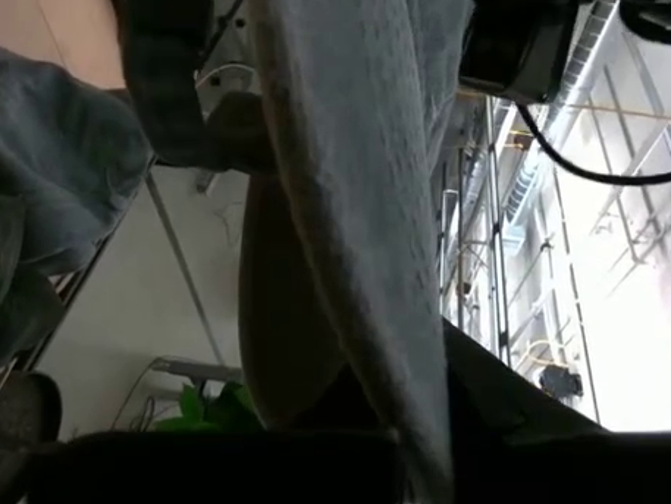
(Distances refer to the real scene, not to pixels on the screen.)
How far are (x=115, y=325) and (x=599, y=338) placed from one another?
135.94 inches

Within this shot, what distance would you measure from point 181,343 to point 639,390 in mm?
3167

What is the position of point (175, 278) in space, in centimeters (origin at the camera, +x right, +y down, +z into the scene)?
(-103.6, 17.3, 316.3)

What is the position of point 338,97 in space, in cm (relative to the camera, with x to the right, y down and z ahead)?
(0.1, -2.2, 6.7)

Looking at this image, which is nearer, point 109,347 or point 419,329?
point 419,329

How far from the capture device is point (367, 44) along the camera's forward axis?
0.237 feet

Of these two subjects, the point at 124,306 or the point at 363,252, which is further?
the point at 124,306

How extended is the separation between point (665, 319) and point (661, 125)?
131.8 cm

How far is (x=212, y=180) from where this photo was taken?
3.570 m

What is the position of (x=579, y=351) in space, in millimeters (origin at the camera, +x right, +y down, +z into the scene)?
(2034, 833, 3827)

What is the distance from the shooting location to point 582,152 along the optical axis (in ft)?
13.196

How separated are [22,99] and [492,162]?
16.118 feet

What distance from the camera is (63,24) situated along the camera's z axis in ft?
1.815

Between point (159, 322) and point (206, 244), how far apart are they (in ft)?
2.651

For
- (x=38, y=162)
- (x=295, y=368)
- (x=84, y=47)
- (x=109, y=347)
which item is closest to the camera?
(x=295, y=368)

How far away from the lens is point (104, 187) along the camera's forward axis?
0.420m

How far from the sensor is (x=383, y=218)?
0.072 m

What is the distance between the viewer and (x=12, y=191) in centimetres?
32.1

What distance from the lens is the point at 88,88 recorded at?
40.7 centimetres

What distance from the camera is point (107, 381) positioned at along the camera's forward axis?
2.463m

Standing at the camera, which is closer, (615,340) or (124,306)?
(124,306)

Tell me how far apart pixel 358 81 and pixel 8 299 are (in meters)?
0.350

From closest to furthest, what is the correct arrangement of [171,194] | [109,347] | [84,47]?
1. [84,47]
2. [109,347]
3. [171,194]
